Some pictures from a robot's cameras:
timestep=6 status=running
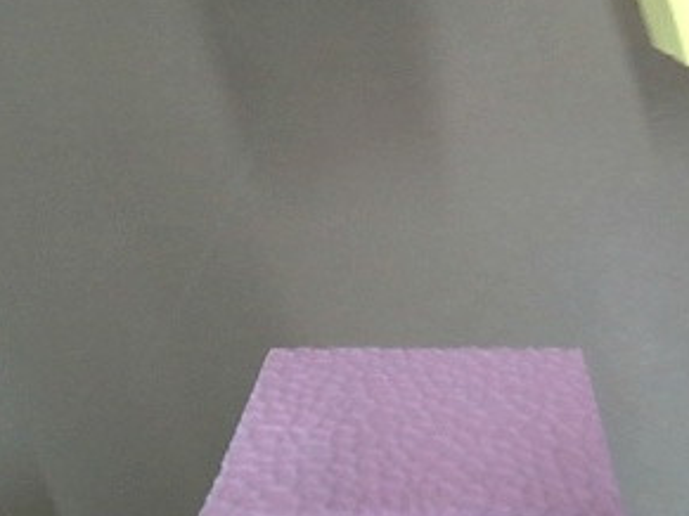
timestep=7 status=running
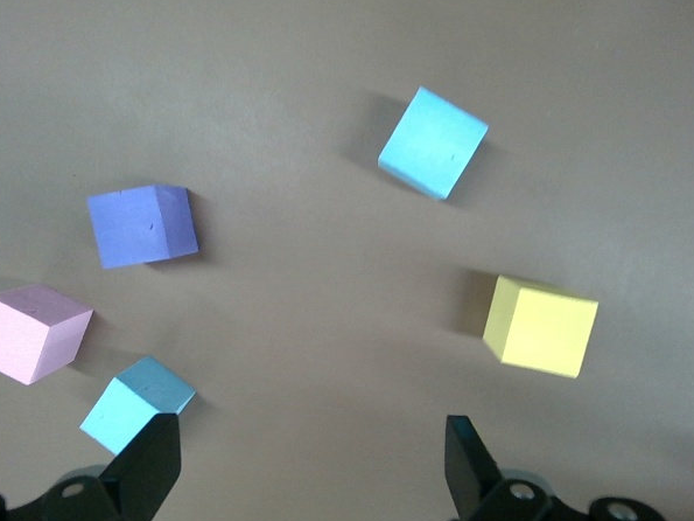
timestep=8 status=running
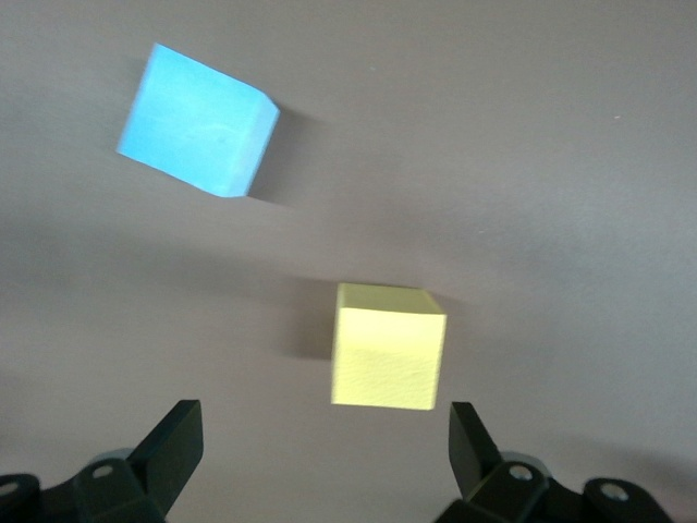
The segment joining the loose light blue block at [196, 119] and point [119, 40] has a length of 0.104 meters.
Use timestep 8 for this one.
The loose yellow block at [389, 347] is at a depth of 0.245 meters.
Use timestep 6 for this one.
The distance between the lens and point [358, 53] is 0.317 meters.
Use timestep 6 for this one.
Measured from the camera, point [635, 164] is 0.314 meters away.
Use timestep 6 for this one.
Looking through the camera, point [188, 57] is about 0.327 meters away.
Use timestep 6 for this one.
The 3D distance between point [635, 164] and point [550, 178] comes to 0.030 meters.
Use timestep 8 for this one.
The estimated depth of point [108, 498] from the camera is 0.092 meters.
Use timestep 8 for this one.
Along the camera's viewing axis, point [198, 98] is 0.218 meters out.
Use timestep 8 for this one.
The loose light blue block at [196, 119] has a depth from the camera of 0.220 meters.
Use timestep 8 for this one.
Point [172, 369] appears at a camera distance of 0.310 meters.
